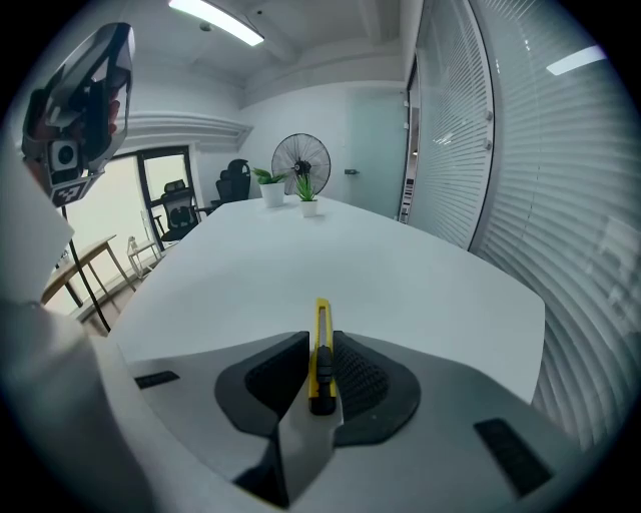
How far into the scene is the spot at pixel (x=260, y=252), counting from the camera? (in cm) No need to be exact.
26

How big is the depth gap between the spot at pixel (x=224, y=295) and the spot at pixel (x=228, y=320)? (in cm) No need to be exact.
3

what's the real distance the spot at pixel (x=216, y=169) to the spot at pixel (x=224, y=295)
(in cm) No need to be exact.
326

